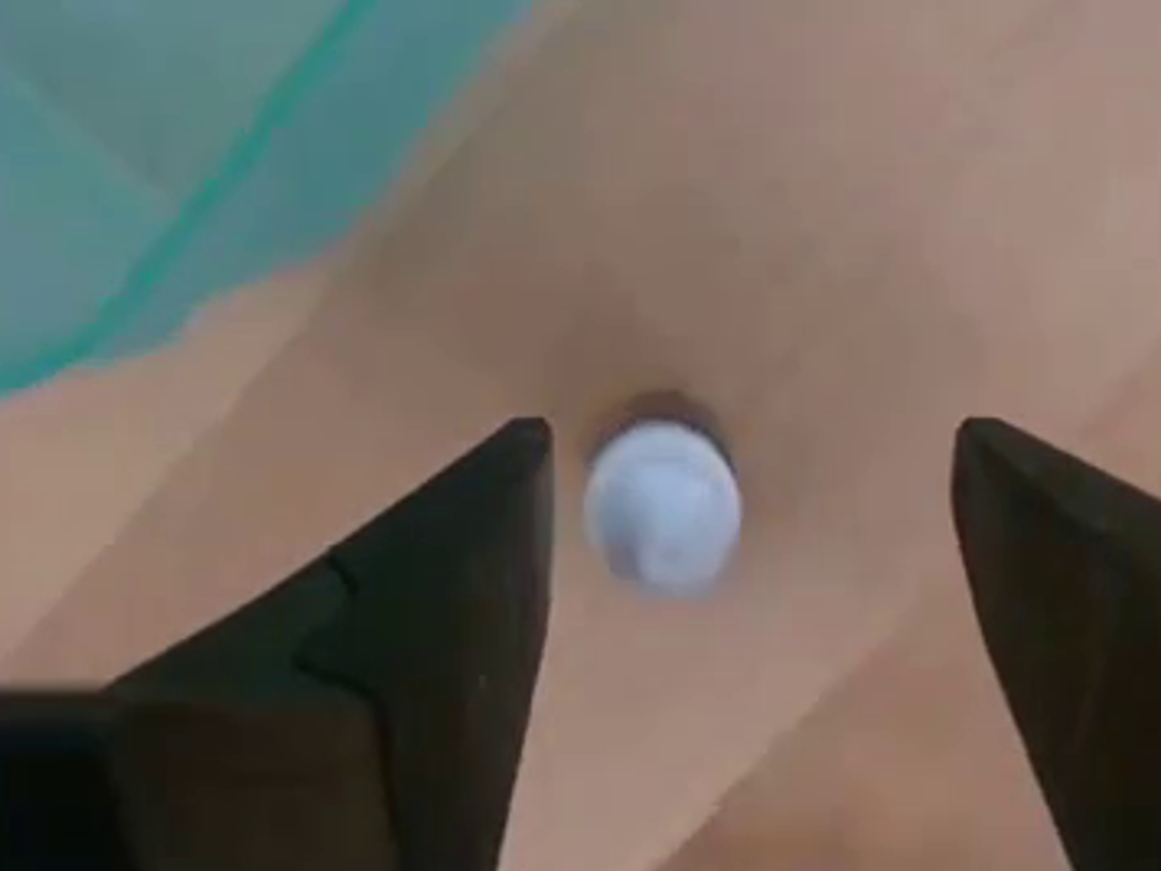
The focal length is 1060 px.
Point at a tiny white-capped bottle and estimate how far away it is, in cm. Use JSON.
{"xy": [660, 497], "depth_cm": 12.3}
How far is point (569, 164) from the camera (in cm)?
15.5
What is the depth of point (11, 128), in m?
0.15
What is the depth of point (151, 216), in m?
0.16
